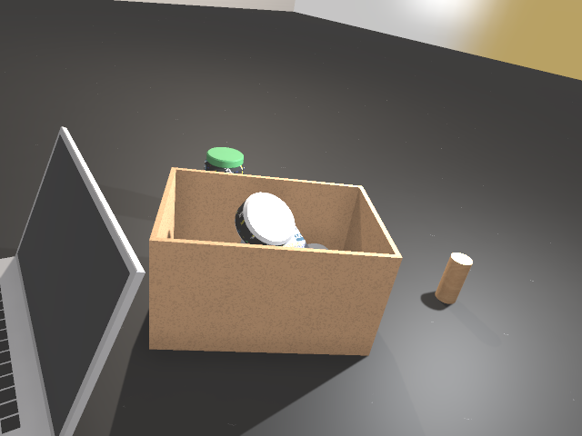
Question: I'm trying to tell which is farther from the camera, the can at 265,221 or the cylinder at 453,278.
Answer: The cylinder.

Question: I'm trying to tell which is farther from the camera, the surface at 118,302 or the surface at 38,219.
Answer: The surface at 38,219.

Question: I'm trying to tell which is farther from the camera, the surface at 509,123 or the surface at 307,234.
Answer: The surface at 509,123.

